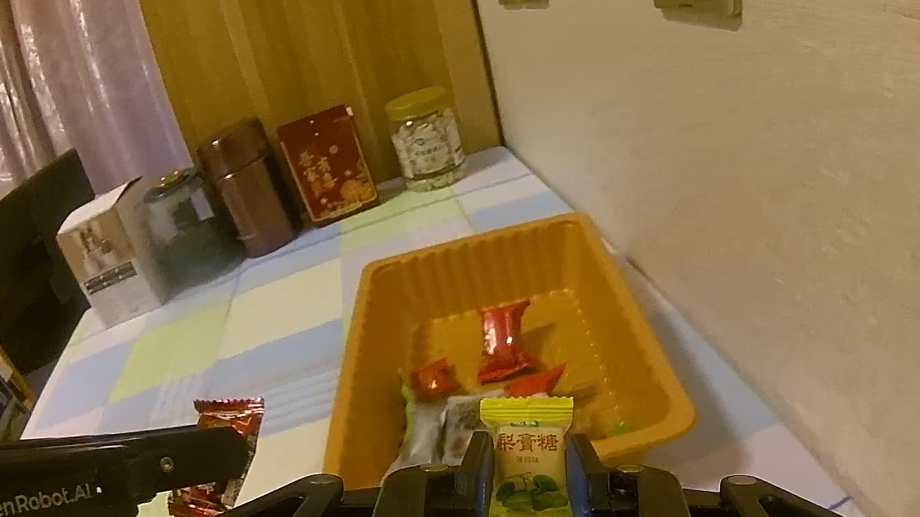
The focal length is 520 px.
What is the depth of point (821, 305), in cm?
26.1
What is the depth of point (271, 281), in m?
0.645
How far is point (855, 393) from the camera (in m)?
0.250
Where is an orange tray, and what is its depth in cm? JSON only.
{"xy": [418, 301], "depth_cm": 48.5}
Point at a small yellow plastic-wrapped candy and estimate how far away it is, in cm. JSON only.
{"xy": [528, 431], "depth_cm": 14.4}
